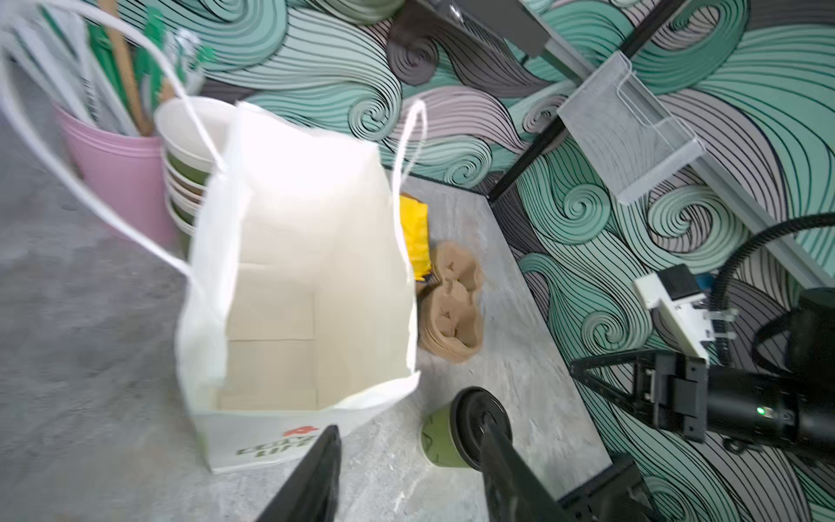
### Of the pink cup or the black lid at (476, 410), which one would someone be wrong to call the one on the left in this photo?
the black lid

### Should a gripper that must stay clear of the pink cup avoid moving left from the black lid, as seen by the camera?
yes

### Using screen coordinates where y increases downward, is the dy needed to move a cursor from the black lid to the pink cup positive or negative?
negative

